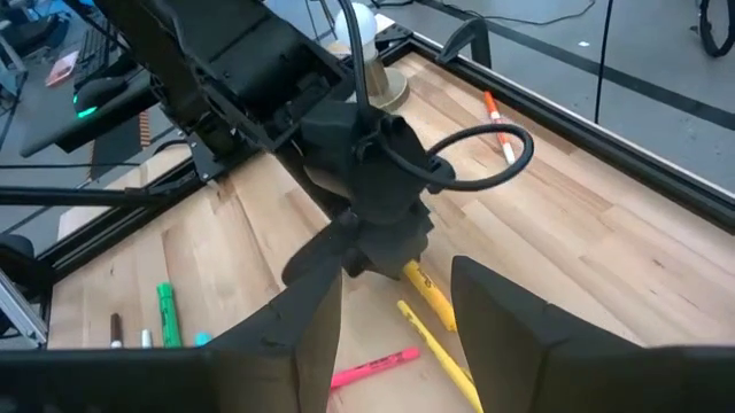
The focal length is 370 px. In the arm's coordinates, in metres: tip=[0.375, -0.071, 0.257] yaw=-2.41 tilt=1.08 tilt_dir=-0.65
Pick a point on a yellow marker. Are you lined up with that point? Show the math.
Yellow marker: at (448, 363)
Where the gripper would land if lowered straight down: below the image
Error right in the image ≈ -0.021 m
Error up in the image ≈ 0.050 m
Image right, in the arm's axes = (cos(yaw), sin(yaw)) = (cos(-2.41), sin(-2.41)) = (-0.744, -0.668)
Image up, in the arm's axes = (-sin(yaw), cos(yaw)) = (0.668, -0.744)
Move = error right · image right + error up · image up = -0.021 · (-0.744, -0.668) + 0.050 · (0.668, -0.744) = (0.049, -0.023) m
New position = tip + move = (0.375, -0.071) + (0.049, -0.023) = (0.424, -0.094) m
Length of the move = √(0.049² + (-0.023)²) = 0.054 m
Lined up (within 0.02 m)? 0.054 ≥ 0.02, so no
